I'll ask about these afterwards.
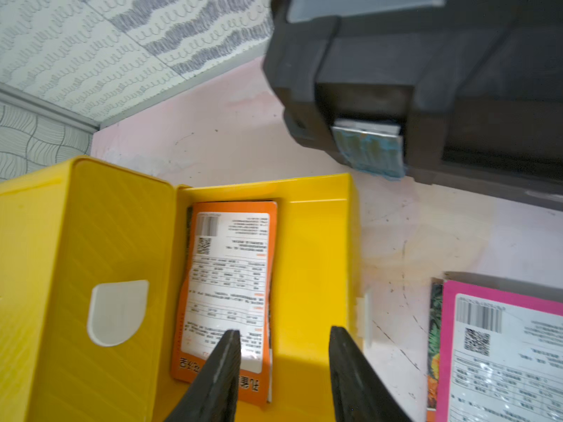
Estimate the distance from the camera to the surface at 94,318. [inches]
5.8 in
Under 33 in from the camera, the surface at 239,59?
yes
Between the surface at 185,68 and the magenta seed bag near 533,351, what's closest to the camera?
the magenta seed bag near 533,351
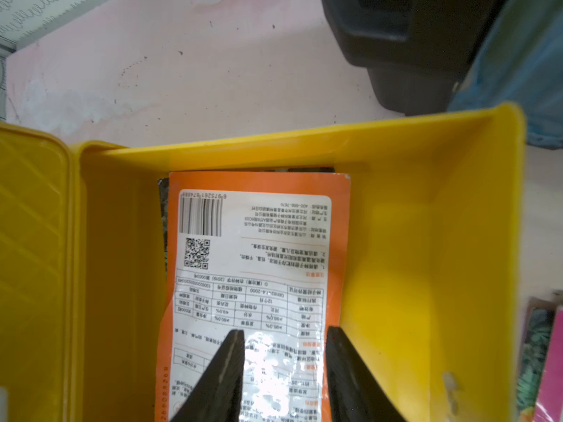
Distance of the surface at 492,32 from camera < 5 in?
yes
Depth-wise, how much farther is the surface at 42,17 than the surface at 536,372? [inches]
10.7 in
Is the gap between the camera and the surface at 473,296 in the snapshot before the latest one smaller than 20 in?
yes
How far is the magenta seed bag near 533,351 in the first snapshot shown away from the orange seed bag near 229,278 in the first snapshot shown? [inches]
10.2 in
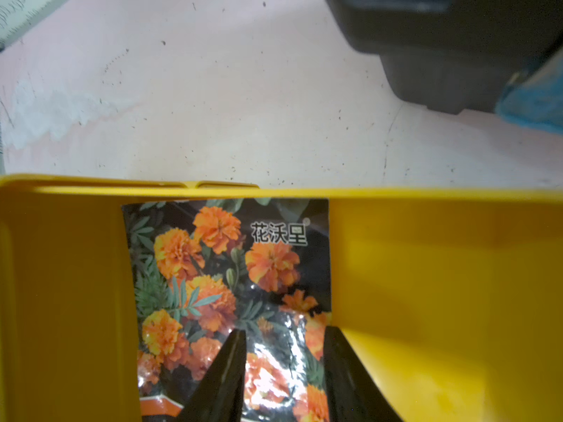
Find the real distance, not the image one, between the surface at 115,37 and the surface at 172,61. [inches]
4.3 in
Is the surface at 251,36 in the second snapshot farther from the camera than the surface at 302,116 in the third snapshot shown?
yes
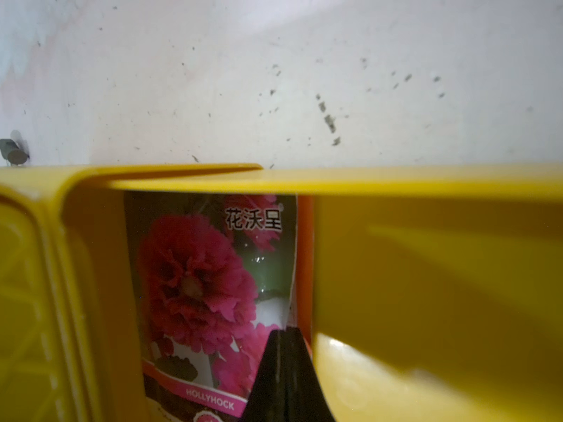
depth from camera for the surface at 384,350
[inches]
3.7 in
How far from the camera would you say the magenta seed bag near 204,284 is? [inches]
4.1 in
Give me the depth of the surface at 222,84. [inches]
4.5 in
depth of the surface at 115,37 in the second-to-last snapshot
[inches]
11.0 in
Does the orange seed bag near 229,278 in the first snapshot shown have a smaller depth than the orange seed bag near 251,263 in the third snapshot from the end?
no
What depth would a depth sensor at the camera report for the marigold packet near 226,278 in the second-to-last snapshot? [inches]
4.4 in
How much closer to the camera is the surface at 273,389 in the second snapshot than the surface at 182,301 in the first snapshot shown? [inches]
5.0 in
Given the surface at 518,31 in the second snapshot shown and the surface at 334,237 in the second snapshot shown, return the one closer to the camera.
the surface at 518,31 in the second snapshot shown
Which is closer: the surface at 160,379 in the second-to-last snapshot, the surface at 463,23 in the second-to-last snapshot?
the surface at 463,23 in the second-to-last snapshot
